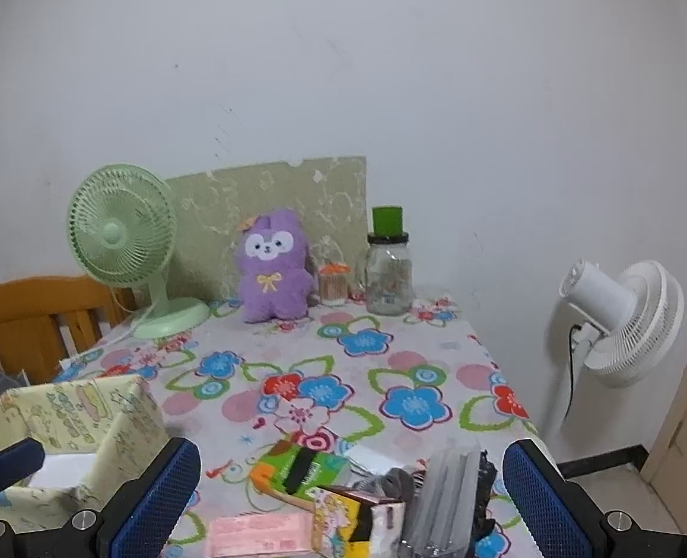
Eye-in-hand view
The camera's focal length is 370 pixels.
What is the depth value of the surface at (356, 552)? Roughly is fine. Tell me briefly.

Its depth is about 16 centimetres.

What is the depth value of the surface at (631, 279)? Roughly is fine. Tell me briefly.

Its depth is about 61 centimetres.

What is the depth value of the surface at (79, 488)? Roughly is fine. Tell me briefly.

Its depth is about 16 centimetres.

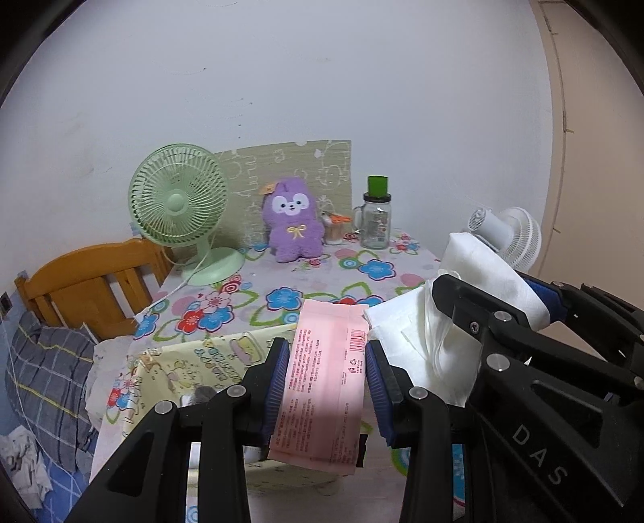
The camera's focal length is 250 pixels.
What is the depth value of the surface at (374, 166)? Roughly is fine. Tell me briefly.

Its depth is about 67 centimetres.

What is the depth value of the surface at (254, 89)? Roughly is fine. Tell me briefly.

Its depth is about 48 centimetres.

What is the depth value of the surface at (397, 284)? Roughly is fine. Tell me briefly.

Its depth is about 50 centimetres.

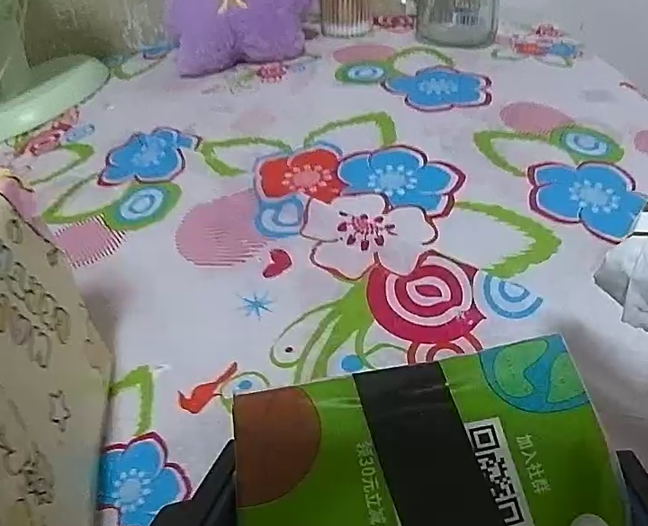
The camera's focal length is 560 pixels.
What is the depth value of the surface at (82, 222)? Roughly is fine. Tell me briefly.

Its depth is about 31 centimetres.

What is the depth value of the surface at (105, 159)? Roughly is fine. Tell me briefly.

Its depth is about 38 centimetres.

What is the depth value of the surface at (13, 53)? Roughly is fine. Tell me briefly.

Its depth is about 46 centimetres.

